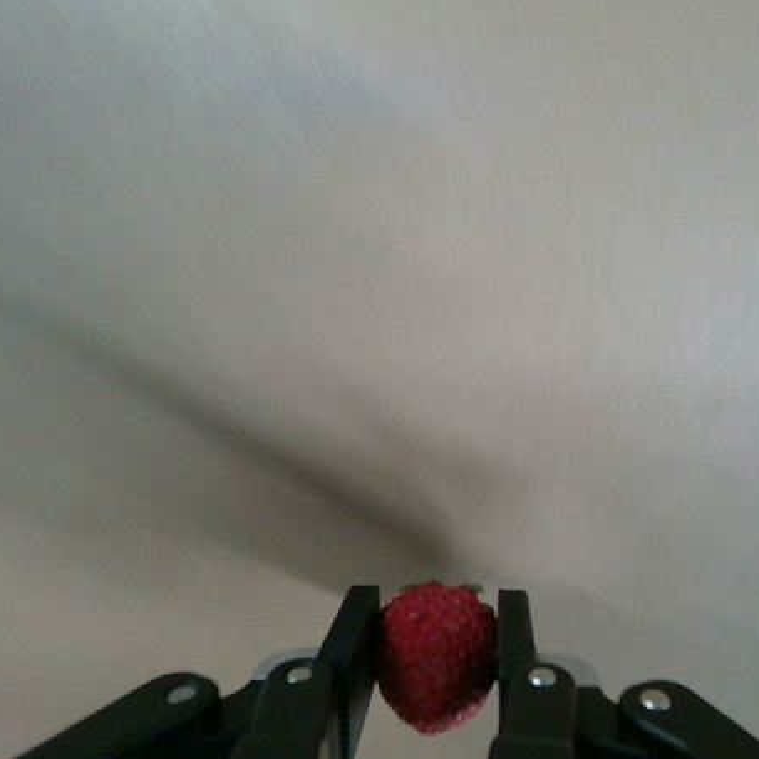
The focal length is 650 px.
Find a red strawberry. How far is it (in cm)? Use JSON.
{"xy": [436, 666], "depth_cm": 13.8}
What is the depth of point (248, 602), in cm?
18.3
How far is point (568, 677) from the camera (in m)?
0.12
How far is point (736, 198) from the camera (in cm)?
15.8
